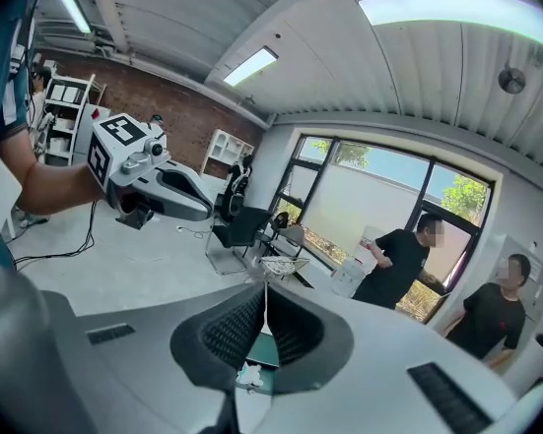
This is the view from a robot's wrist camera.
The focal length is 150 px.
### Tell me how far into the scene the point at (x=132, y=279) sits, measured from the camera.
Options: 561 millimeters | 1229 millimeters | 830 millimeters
1229 millimeters

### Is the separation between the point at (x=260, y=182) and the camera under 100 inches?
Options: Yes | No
No

